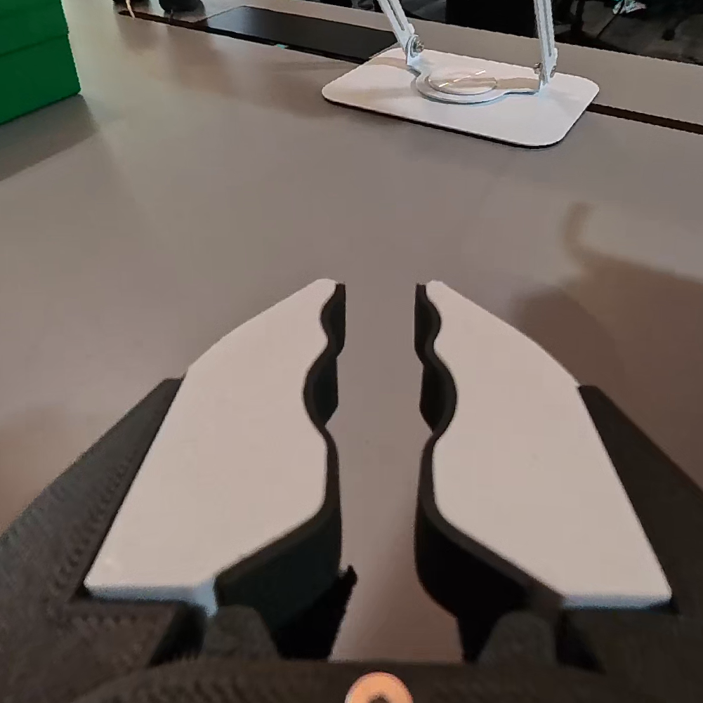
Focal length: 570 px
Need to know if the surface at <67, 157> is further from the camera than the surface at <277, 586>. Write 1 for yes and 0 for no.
1

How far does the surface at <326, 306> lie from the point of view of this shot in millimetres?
roughly 117 mm

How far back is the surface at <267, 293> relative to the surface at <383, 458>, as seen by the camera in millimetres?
roughly 78 mm

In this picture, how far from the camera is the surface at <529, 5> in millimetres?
roughly 1886 mm

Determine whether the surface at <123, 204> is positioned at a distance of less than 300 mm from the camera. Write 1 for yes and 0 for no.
0

